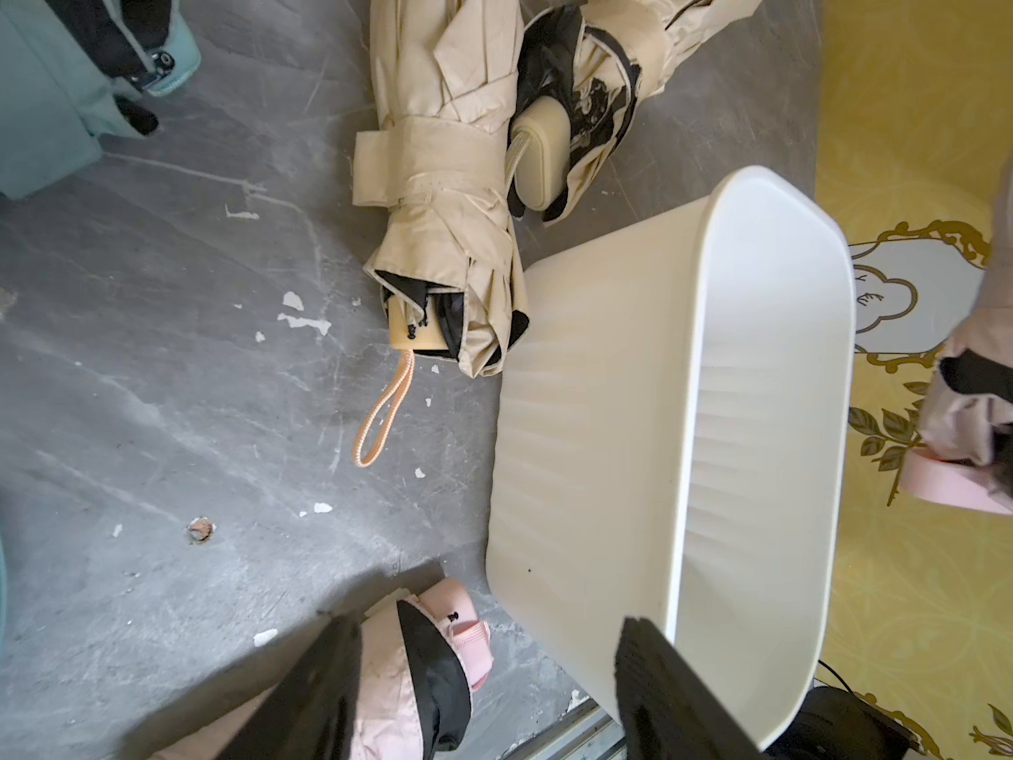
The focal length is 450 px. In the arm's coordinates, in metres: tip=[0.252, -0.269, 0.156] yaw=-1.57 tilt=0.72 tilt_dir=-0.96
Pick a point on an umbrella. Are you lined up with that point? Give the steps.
Umbrella: pixel (602, 51)
Where the gripper would land if lowered vertically: (301, 481)
Error right in the picture ≈ 0.147 m
Error up in the picture ≈ 0.208 m
Picture right, in the arm's axes = (cos(yaw), sin(yaw)) = (cos(-1.57), sin(-1.57)) = (0.001, -1.000)
Picture up, in the arm's axes = (-sin(yaw), cos(yaw)) = (1.000, 0.001)
Move = error right × picture right + error up × picture up = 0.147 × (0.001, -1.000) + 0.208 × (1.000, 0.001) = (0.208, -0.147) m
Target = tip + move = (0.252, -0.269) + (0.208, -0.147) = (0.460, -0.416) m
Distance to move = √(0.208² + (-0.147)²) = 0.255 m
Lined up (within 0.02 m)? 0.255 ≥ 0.02, so no
